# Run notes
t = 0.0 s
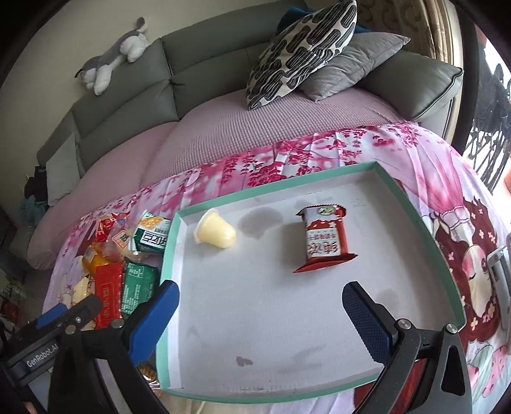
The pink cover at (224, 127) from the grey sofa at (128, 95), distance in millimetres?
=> about 808 millimeters
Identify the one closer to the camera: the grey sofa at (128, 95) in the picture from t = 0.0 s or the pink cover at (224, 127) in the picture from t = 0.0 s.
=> the pink cover
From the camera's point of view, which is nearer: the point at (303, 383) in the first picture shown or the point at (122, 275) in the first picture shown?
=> the point at (303, 383) in the first picture shown
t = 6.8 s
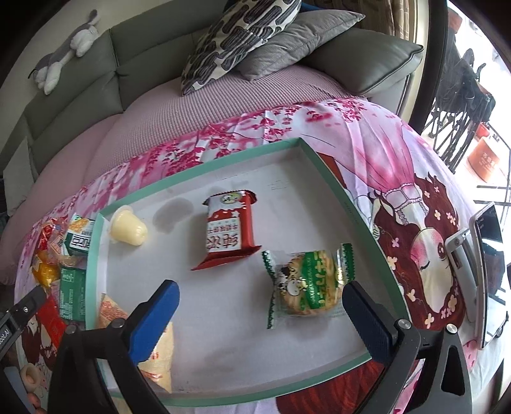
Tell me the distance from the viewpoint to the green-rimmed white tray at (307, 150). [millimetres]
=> about 213 millimeters
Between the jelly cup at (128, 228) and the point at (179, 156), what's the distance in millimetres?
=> about 152 millimeters
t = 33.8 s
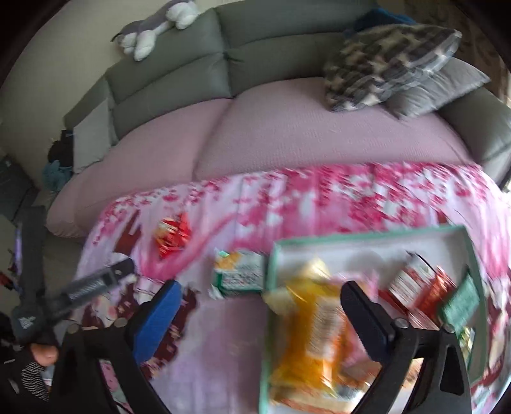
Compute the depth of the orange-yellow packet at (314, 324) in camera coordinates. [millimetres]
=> about 129 millimeters
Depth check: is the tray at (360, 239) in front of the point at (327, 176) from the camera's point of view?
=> yes
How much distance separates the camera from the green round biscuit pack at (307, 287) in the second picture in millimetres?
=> about 136 millimeters
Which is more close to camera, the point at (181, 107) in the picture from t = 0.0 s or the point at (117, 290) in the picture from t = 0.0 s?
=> the point at (117, 290) in the picture from t = 0.0 s
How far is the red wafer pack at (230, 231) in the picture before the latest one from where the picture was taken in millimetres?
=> about 165 millimeters
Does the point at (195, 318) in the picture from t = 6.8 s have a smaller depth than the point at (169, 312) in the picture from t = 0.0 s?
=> no
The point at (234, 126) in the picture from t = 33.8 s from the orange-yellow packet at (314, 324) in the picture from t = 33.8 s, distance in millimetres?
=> about 500 millimeters
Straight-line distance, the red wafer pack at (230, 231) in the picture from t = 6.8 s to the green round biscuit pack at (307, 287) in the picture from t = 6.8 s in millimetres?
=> about 77 millimeters
